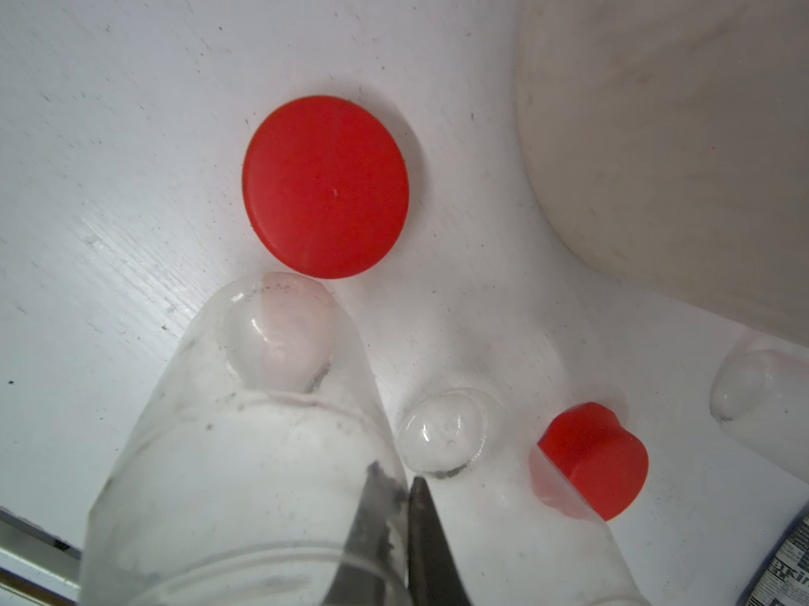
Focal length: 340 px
In this picture, how far from the camera is the red lid at (323, 176) in millimeters? No need to be exact. Reply in plain English.
From where the picture was taken, the red lid at (323, 176) is about 129 mm away.
How wide does the hand have to open to take the red lid at (323, 176) in millimeters? No need to be exact. Reply in plain English.
To fit around the red lid at (323, 176), the fingers should spread 63 mm.
